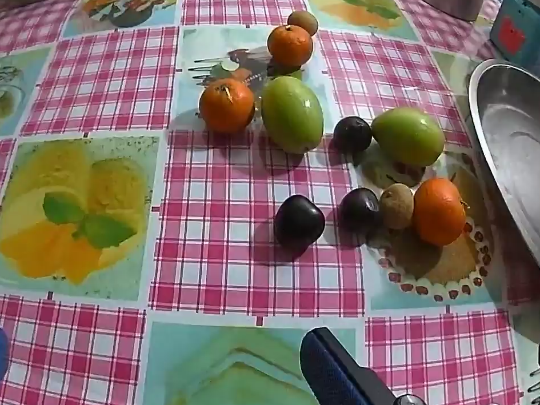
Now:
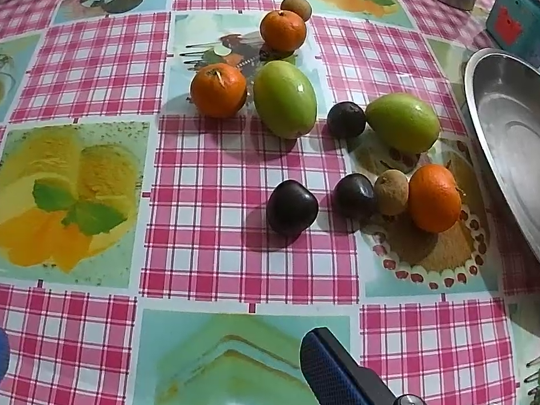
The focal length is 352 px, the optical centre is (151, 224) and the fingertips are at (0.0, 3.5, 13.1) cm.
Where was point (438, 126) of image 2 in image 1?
[442, 139]
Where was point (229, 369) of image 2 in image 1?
[236, 381]
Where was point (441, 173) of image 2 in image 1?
[446, 187]
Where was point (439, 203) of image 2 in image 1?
[444, 216]
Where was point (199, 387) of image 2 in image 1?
[206, 398]
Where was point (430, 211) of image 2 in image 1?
[435, 224]
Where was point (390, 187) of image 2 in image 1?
[395, 201]
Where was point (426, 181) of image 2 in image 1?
[430, 195]
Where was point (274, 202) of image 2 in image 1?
[281, 216]
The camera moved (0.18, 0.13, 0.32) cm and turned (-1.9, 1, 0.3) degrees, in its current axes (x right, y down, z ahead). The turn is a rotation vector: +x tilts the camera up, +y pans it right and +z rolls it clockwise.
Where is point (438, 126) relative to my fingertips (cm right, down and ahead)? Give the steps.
Match in image 1: (442, 139)
Lens distortion: too large to triangulate
Estimated depth: about 16.3 cm
Right of the camera: about 18.3 cm
Down from the camera: about -6.3 cm
Offset = (right, down, depth) - fingertips = (18.3, -6.3, 16.3) - (0.0, 3.5, 13.1) = (18.3, -9.8, 3.2) cm
Between the fingers? no
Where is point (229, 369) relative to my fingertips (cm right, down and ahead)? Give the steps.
Match in image 1: (236, 381)
Lens distortion: too large to triangulate
Estimated depth: about 16.4 cm
Right of the camera: about 3.9 cm
Down from the camera: about 7.3 cm
Offset = (right, down, depth) - fingertips = (3.9, 7.3, 16.4) - (0.0, 3.5, 13.1) = (3.9, 3.8, 3.3) cm
Between the fingers? no
